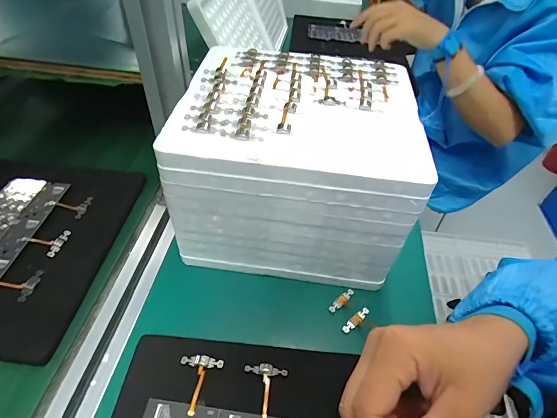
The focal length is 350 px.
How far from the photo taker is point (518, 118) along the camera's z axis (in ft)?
1.931

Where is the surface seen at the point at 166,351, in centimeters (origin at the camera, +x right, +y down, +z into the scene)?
(-9.7, 12.3, 30.4)

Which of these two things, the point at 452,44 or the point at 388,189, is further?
the point at 452,44

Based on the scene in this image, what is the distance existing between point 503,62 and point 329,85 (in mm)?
434

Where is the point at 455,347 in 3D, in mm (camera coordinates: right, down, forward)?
(104, 81, 208)

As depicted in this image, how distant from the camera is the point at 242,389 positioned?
0.929 feet

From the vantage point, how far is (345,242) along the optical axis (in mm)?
328

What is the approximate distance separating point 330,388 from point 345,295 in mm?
106

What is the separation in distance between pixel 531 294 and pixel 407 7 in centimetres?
47.9

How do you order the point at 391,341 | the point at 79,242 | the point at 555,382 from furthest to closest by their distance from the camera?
the point at 79,242, the point at 555,382, the point at 391,341

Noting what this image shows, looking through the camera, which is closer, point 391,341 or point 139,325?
point 391,341

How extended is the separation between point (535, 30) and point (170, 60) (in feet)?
1.994

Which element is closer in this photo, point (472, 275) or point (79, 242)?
point (79, 242)

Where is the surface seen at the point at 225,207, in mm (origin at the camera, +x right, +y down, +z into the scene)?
(-47, -1, 310)

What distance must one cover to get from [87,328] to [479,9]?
2.811 feet

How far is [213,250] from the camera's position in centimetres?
36.3

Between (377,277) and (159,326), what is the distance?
0.743ft

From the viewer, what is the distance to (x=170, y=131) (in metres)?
0.283

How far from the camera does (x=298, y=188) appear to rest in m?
0.282

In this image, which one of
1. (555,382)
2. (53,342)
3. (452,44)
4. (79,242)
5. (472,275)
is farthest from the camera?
(472,275)

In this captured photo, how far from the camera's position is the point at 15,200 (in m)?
0.427

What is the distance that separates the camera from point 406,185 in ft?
0.885

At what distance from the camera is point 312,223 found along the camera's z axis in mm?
313
